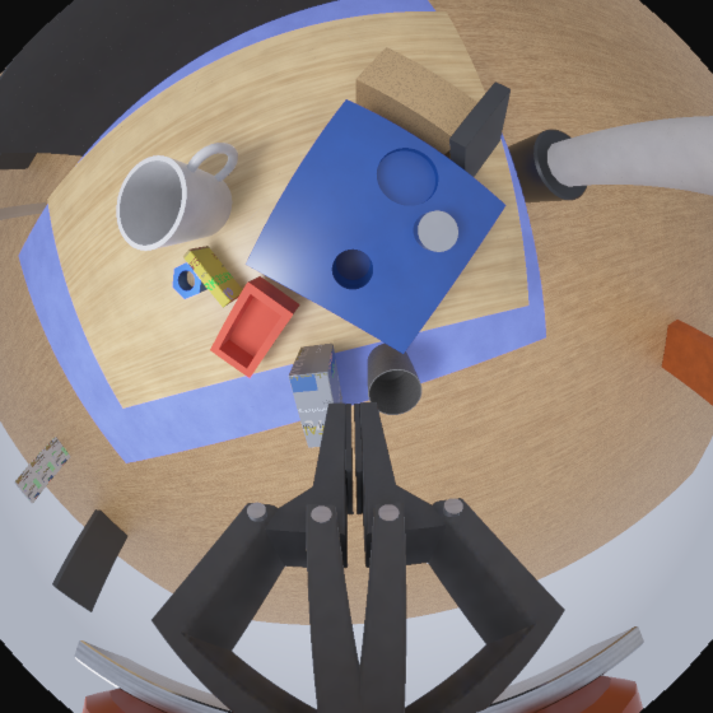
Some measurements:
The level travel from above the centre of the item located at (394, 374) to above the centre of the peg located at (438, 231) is 6.0 inches.
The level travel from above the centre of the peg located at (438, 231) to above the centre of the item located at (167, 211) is 9.3 inches.
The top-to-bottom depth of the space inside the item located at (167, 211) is 3.8 inches.
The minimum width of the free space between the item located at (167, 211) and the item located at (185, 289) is 0.9 inches.
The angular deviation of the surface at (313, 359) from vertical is 0 deg.
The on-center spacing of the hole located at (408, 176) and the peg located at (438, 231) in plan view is 1.9 inches.
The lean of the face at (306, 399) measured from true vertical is 90 deg.
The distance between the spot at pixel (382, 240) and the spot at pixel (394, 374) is 6.8 inches.
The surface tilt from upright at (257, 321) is 90 deg.
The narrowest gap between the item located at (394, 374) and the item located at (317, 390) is 1.4 inches.
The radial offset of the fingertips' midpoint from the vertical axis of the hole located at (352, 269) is 1.5 inches.
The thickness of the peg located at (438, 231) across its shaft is 1.3 inches.
